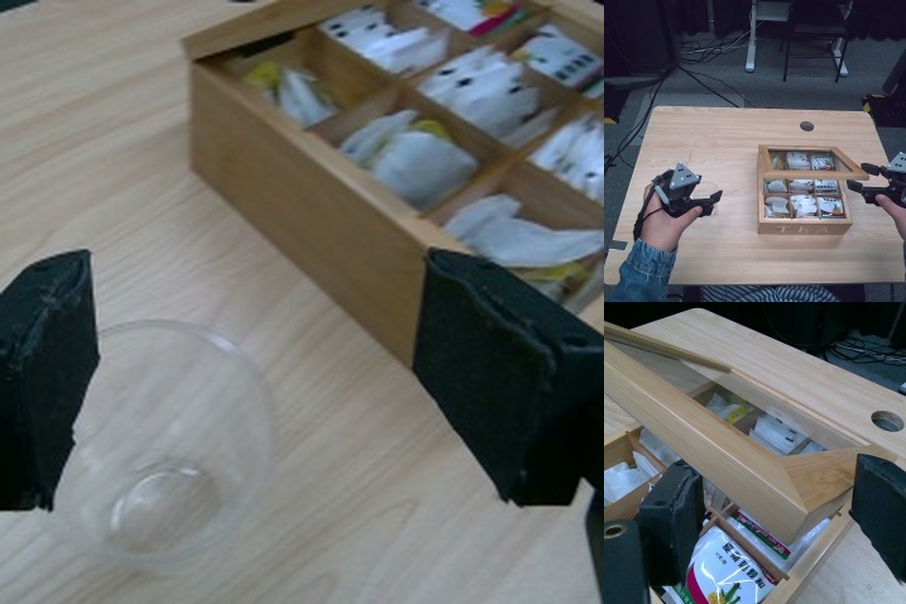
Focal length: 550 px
**Question:** does the plastic cup near (174, 441) sit further than 100 mm away from the lens
**Answer:** yes

**Question:** Camera distance of the surface at (46, 328)?
**Answer:** 77 mm

**Question:** The surface at (365, 194) or the surface at (449, 71): which one is farther away from the camera?
**Answer:** the surface at (449, 71)

**Question:** Measure how far the plastic cup near (174, 441) and the surface at (46, 328) are from each other.
**Answer:** 173 mm

**Question:** When you look at this picture and think about how far things are from the camera, which would you say is nearer, the surface at (499, 51) or the surface at (399, 570)?
**Answer:** the surface at (399, 570)

